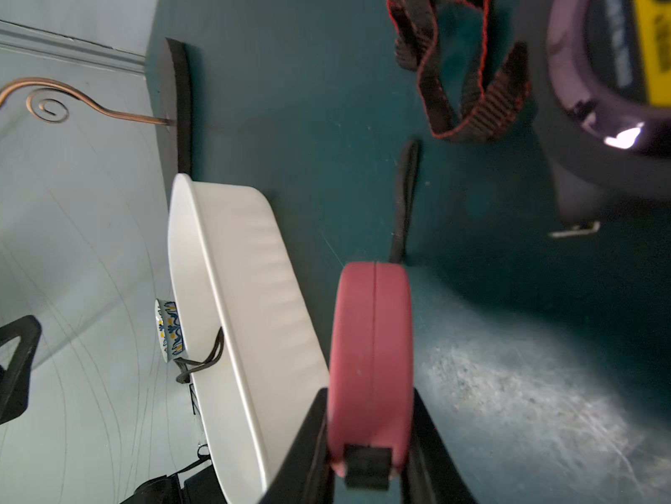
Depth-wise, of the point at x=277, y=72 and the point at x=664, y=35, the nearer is the point at x=664, y=35.
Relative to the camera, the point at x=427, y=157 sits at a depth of 13.2 centimeters.
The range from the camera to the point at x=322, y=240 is 20.9 centimeters.
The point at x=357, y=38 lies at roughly 16.1 centimeters from the camera.
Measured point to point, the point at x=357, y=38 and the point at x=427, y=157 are 8.4 centimeters apart.
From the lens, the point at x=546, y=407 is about 10.3 centimeters away.
